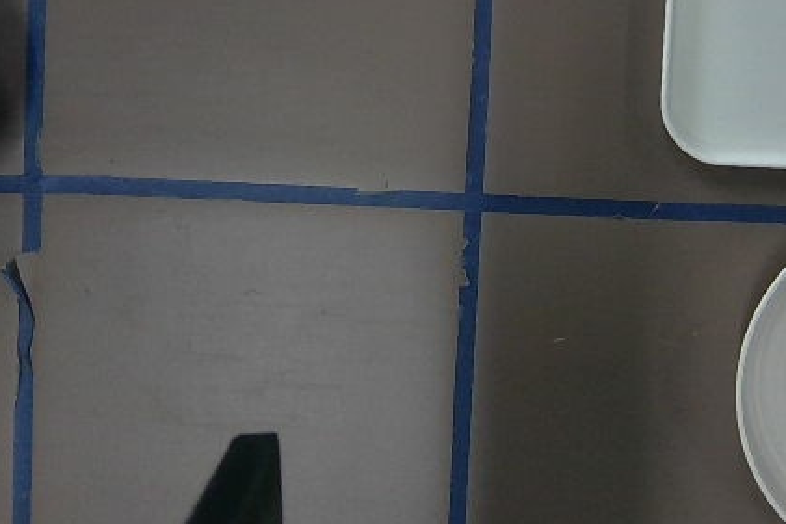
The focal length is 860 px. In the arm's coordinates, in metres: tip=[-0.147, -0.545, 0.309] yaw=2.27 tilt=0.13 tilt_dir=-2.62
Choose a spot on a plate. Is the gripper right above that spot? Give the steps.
Plate: pixel (781, 366)
Spot straight below the gripper: (484, 260)
Error right in the image ~ 0.161 m
Error up in the image ~ -0.062 m
Image right, in the arm's axes = (cos(yaw), sin(yaw)) = (cos(2.27), sin(2.27)) = (-0.644, 0.765)
Image up, in the arm's axes = (-sin(yaw), cos(yaw)) = (-0.765, -0.644)
Move = error right * image right + error up * image up = 0.161 * (-0.644, 0.765) + (-0.062) * (-0.765, -0.644) = (-0.056, 0.163) m
Goal = tip + move = (-0.147, -0.545) + (-0.056, 0.163) = (-0.203, -0.382) m
Length of the move = sqrt((-0.056)**2 + 0.163**2) = 0.172 m
Lined up (within 0.02 m)? 0.172 >= 0.02, so no
